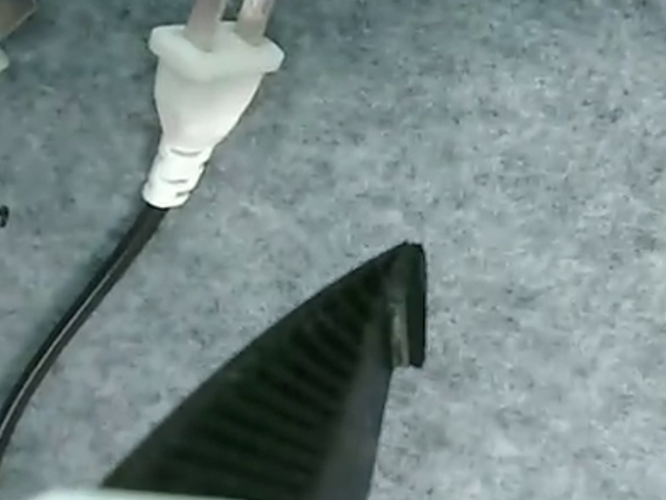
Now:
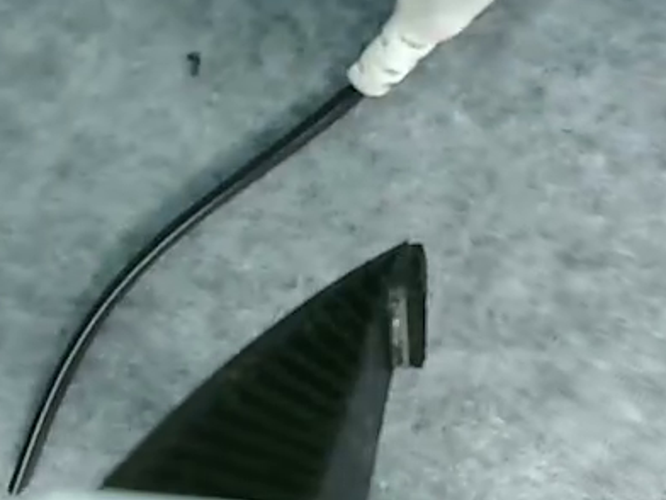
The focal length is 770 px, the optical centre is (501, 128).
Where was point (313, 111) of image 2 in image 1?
[125, 233]
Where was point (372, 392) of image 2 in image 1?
on the gripper
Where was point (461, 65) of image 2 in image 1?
[249, 160]
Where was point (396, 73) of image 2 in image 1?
[185, 182]
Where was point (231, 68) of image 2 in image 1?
[47, 212]
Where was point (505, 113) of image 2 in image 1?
[301, 193]
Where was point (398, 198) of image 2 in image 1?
[228, 294]
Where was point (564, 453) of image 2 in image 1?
out of view
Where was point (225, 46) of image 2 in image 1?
[35, 194]
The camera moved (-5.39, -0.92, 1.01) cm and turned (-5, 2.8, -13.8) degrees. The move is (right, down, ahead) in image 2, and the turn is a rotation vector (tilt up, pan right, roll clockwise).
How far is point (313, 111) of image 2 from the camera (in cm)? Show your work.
In image 1: (125, 233)
Lens distortion: small
Corrected for the turn = (125, 233) rotated by (5, -2.8, 13.8) degrees = (72, 69)
Disparity in x = 72 - 313 = -241 px
Pixels from centre = 72 - 501 = -429 px
Depth = (focal length × move right - pixels from centre × move ahead) / disparity = (770 × (-5.39) - (-429) × 1.01) / (-241) = (-4150.3 - (-433.29)) / (-241) = -3717.01 / (-241) = 15.4 cm
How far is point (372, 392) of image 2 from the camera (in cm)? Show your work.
In image 1: it moves with the camera, so can't triangulate
Depth ≈ 10.5 cm
